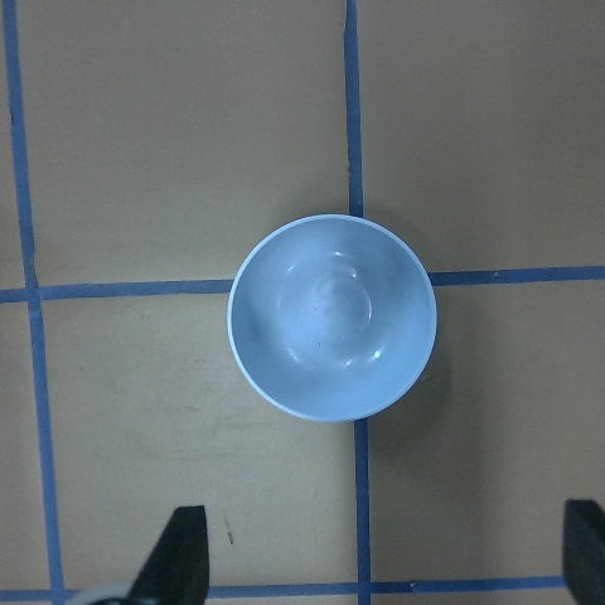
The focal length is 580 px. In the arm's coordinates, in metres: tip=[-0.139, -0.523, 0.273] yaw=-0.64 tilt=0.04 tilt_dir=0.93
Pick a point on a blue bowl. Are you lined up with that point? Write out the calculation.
Blue bowl: at (330, 318)
Going straight down, the gripper lands at: (356, 357)
Gap right in the image ~ -0.018 m
Gap up in the image ~ 0.030 m
Image right, in the arm's axes = (cos(yaw), sin(yaw)) = (cos(-0.64), sin(-0.64)) = (0.802, -0.597)
Image up, in the arm's axes = (-sin(yaw), cos(yaw)) = (0.597, 0.802)
Move = gap right * image right + gap up * image up = -0.018 * (0.802, -0.597) + 0.030 * (0.597, 0.802) = (0.003, 0.035) m
New position = tip + move = (-0.139, -0.523) + (0.003, 0.035) = (-0.136, -0.488) m
Length of the move = sqrt(0.003**2 + 0.035**2) = 0.035 m
Lined up (within 0.02 m)? 0.035 >= 0.02, so no
